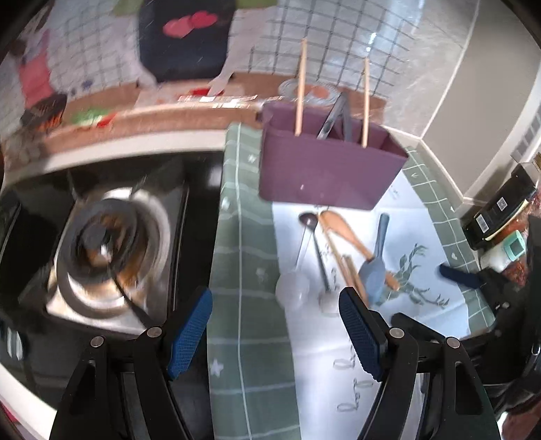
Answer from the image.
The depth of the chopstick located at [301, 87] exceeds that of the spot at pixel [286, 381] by 8.2 cm.
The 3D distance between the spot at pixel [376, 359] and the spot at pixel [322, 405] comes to 15.2 cm.
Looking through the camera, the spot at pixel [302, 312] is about 20.3 cm away.
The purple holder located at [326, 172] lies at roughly 24.3 cm from the camera.
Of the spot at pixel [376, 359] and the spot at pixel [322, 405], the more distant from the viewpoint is the spot at pixel [322, 405].
